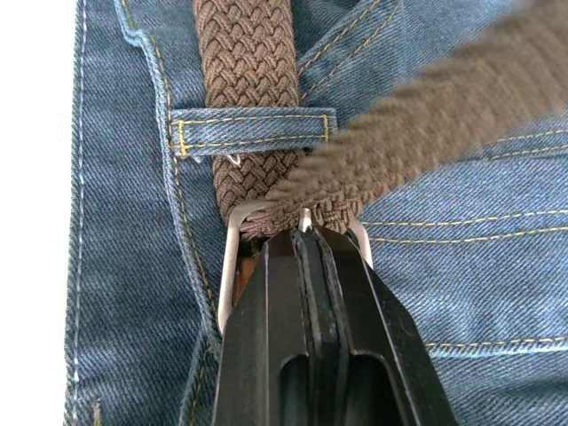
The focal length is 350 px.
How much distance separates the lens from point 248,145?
4.15 inches

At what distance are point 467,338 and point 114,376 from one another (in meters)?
0.096

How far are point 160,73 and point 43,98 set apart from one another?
39 mm

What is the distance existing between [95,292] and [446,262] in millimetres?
103

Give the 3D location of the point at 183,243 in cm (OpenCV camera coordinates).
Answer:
(-2.9, 1.0, 10.3)

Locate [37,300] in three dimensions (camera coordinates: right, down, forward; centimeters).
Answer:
(-6.7, 2.5, 9.5)

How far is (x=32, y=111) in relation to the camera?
0.112 m

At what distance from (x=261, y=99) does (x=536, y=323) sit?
106 millimetres

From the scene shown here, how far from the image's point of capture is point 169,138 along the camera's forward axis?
106 millimetres

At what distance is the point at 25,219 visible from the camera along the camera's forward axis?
0.334 ft

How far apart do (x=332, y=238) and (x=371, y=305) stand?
20 mm

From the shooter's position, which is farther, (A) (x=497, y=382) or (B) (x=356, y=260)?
(A) (x=497, y=382)

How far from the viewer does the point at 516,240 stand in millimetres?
111

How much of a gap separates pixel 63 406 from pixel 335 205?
87mm

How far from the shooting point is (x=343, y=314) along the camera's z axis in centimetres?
6.1

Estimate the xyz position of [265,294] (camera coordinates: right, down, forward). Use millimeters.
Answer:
(-3, 15, 64)

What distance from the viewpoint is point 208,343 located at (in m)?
0.092

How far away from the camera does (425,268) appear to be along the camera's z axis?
104mm

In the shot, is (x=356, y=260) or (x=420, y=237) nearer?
(x=356, y=260)

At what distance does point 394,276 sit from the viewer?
102 millimetres
